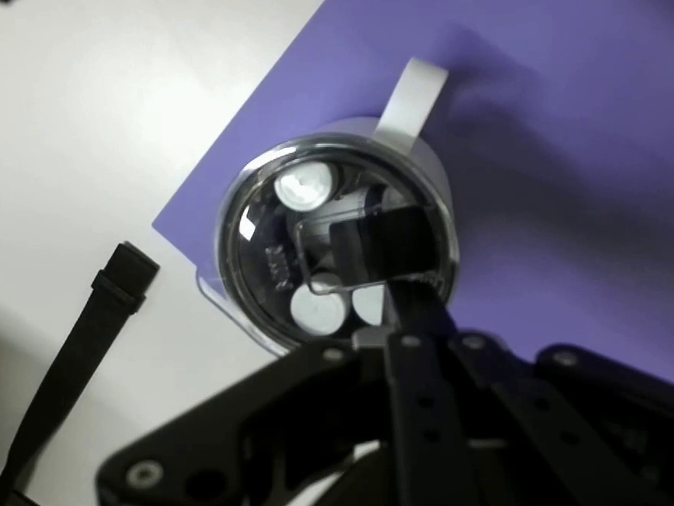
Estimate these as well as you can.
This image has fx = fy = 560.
The image puts point (672, 327) at a depth of twenty-eight centimetres.
From point (477, 317) to point (344, 197) it is thirteen centimetres.
From point (131, 31) to point (34, 441) it is twenty-eight centimetres.
Straight-line distance, point (635, 266) to point (672, 327): four centimetres.
Along the camera's viewing axis, point (344, 197) is twenty centimetres out.
From where the picture was taken, point (34, 441) is about thirty-seven centimetres away.
Measured from the camera, point (635, 266) is twenty-eight centimetres away.
From the viewpoint of this photo, point (131, 31) is twenty-eight centimetres away.
